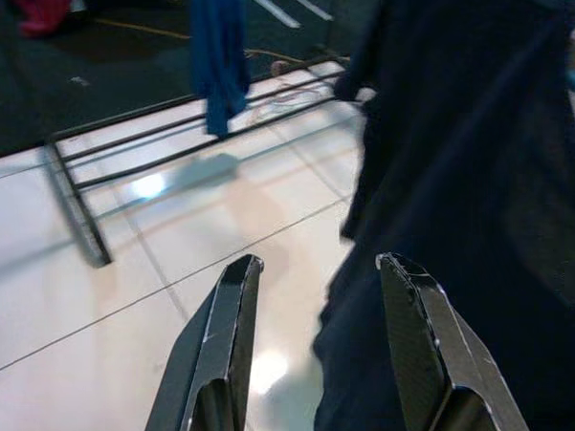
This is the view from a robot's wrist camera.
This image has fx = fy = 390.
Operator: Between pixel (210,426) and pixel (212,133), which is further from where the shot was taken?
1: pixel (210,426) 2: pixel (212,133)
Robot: 2: pixel (212,133)
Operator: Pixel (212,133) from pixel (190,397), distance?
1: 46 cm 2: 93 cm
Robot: 2: 93 cm
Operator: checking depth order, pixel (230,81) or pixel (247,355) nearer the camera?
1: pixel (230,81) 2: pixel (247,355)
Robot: 2: pixel (247,355)
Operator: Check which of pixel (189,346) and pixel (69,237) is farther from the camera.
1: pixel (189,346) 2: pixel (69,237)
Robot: 2: pixel (69,237)
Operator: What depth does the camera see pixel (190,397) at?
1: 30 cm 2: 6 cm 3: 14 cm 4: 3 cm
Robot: 2: 6 cm
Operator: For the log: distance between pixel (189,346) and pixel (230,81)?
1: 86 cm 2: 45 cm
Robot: 1: 86 cm
